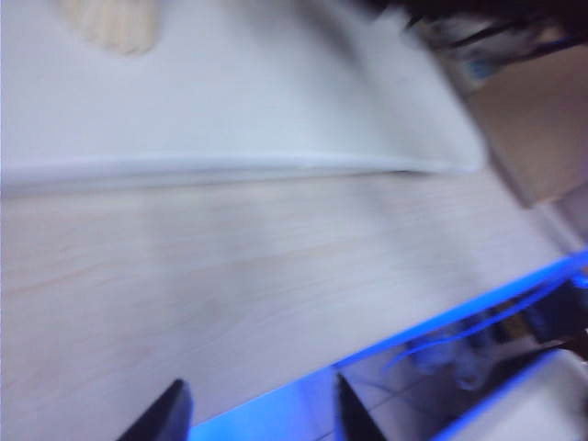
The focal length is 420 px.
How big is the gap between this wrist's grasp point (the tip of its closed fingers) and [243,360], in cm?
20.3

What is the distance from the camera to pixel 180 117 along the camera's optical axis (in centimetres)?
28.5

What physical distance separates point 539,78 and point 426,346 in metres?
0.932

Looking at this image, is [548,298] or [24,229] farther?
[548,298]

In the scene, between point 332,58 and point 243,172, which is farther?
point 332,58

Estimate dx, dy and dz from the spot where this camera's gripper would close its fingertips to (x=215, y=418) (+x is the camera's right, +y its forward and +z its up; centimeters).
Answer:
(-4.4, 16.5, -8.4)

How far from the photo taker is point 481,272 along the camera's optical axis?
1.609ft

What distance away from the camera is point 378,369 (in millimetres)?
1258

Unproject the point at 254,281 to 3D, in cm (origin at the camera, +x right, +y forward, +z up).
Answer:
(-3.7, 32.2, -4.6)

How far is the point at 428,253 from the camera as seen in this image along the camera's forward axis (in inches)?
17.86

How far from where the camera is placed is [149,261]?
0.286m

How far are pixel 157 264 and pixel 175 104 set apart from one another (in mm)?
111

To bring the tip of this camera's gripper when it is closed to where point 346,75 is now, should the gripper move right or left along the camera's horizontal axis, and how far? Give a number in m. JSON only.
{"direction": "right", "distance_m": 0.055}

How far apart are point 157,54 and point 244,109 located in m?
0.072

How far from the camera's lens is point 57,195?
274 millimetres

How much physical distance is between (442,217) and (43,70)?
418 millimetres

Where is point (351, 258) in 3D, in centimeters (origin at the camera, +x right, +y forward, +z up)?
(4.6, 38.9, -3.5)

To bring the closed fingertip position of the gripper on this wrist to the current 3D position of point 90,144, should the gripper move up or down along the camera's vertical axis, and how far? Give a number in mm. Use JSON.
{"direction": "up", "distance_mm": 82}

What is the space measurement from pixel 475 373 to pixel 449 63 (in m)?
1.003

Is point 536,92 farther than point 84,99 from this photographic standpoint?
Yes

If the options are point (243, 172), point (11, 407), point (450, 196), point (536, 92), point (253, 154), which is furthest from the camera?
point (536, 92)

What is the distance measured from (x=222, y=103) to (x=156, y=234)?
0.356ft

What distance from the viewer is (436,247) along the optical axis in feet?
1.530

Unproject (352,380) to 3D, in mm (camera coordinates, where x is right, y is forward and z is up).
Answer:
(144, 1191, -453)

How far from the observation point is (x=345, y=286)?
0.369 m

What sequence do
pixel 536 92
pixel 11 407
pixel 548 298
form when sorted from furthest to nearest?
pixel 548 298 → pixel 536 92 → pixel 11 407

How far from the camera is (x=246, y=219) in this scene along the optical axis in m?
0.347
